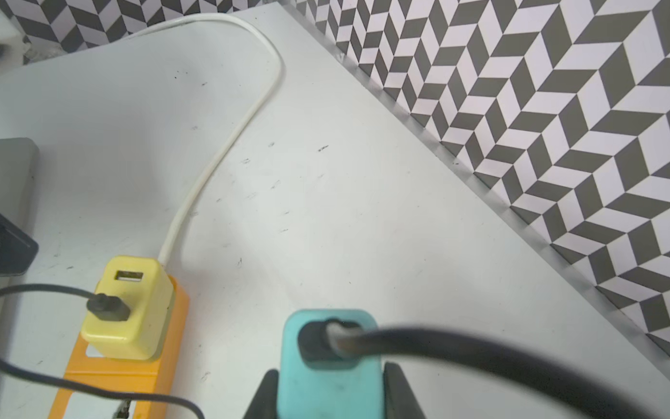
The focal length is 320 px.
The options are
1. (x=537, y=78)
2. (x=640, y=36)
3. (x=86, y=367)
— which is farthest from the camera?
(x=537, y=78)

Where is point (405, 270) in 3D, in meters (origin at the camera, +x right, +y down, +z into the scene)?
(0.060, 0.049, 0.289)

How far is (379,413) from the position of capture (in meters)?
0.07

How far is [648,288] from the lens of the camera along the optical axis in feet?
0.94

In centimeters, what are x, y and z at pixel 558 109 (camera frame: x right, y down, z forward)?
(18.2, -7.7, 28.2)

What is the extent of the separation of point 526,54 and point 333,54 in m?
0.24

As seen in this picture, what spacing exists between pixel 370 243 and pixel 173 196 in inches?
7.04

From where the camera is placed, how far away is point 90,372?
166mm

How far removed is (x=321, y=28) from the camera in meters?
0.44

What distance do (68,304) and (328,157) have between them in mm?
250

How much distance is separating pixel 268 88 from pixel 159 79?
126 mm

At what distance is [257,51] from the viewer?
421mm

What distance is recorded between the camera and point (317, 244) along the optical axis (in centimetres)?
28.3

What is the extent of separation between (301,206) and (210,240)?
0.09 meters

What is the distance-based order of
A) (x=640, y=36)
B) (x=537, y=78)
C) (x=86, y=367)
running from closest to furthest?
(x=86, y=367) → (x=640, y=36) → (x=537, y=78)

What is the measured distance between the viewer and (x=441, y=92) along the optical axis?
0.35m

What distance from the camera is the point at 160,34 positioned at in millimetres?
399

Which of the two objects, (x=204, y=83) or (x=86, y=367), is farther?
(x=204, y=83)

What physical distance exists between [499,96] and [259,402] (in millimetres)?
322

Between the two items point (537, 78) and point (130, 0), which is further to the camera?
point (130, 0)

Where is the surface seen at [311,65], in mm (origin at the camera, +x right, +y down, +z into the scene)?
(-32, -181, 430)

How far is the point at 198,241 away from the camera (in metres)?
0.26

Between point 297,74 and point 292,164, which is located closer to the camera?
point 292,164
